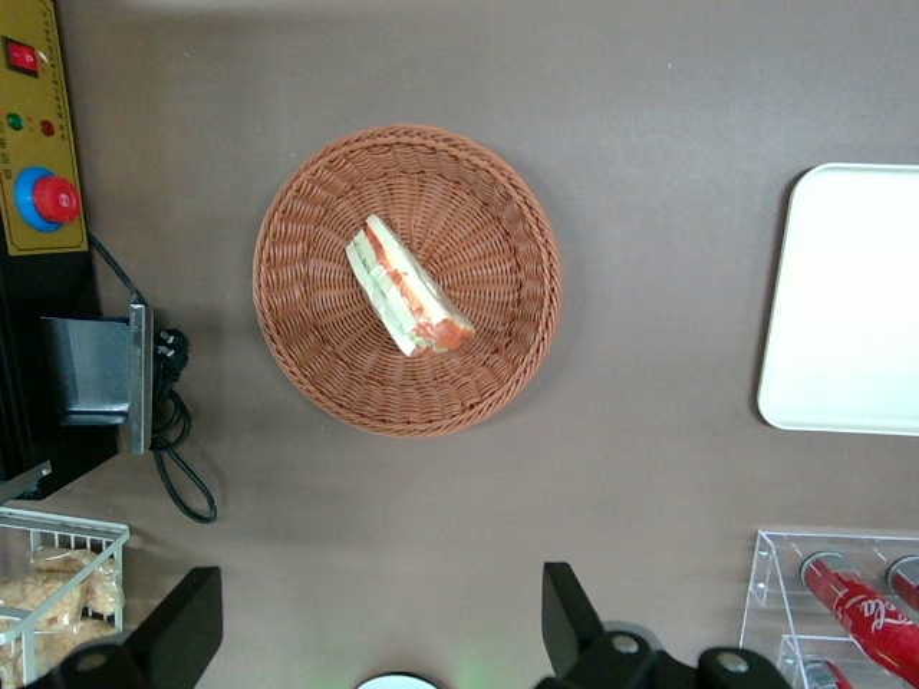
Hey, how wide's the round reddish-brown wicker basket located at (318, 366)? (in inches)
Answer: Close to 11.6 inches.
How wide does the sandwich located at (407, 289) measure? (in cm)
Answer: 5.7 centimeters wide.
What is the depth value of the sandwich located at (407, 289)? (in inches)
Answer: Roughly 18.5 inches from the viewpoint.
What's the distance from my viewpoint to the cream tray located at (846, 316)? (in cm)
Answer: Maybe 55.2 centimeters.
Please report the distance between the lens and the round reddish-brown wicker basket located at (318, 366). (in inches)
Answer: It's 22.4 inches away.
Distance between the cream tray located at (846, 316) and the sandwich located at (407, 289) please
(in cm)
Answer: Roughly 43.8 centimeters.
